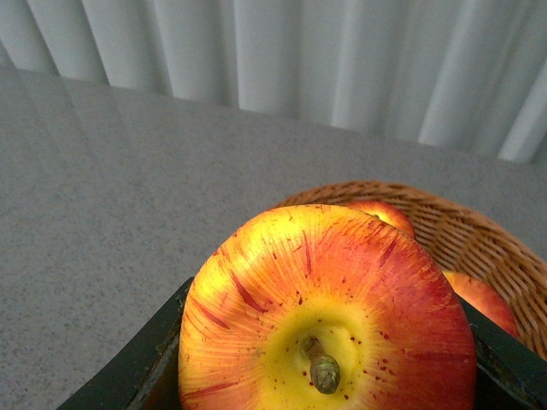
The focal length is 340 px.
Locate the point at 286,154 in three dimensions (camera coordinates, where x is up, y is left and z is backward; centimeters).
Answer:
(8.0, -1.9, -48.6)

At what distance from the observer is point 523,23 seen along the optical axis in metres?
0.401

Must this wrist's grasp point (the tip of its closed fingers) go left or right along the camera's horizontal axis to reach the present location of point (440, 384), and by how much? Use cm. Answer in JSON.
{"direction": "right", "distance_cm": 2.2}

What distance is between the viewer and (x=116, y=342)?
27.5cm

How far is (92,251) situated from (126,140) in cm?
23.7

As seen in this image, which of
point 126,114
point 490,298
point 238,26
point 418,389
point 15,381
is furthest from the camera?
point 126,114

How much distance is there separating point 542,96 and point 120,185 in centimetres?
53.2

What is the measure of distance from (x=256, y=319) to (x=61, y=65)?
2.720 ft

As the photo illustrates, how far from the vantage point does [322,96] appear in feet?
1.798

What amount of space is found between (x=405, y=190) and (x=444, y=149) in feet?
0.787

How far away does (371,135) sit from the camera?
1.736 ft

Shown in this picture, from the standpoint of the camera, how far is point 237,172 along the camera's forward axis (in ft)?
1.490

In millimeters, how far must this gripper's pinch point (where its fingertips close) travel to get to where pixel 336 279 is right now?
36

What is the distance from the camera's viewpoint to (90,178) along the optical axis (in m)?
0.452

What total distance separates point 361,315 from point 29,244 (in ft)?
1.341

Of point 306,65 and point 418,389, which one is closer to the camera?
point 418,389

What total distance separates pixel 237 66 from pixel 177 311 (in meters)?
0.550

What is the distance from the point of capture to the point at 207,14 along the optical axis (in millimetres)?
551

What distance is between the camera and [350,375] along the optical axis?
6.4cm

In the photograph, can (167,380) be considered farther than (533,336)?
No

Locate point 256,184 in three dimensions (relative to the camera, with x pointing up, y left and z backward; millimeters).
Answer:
(32, 21, -431)

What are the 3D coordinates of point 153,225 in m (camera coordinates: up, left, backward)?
(-0.017, 0.133, -0.379)

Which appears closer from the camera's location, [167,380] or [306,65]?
[167,380]

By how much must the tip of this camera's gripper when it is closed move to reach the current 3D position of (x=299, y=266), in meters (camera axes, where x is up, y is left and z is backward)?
(0.010, 0.004, 0.034)

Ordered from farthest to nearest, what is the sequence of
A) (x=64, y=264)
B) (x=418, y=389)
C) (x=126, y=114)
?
(x=126, y=114) > (x=64, y=264) > (x=418, y=389)

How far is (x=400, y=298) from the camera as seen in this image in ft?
0.212

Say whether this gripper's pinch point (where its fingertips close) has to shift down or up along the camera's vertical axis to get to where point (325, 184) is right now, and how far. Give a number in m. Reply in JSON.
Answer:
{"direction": "up", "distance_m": 0.054}
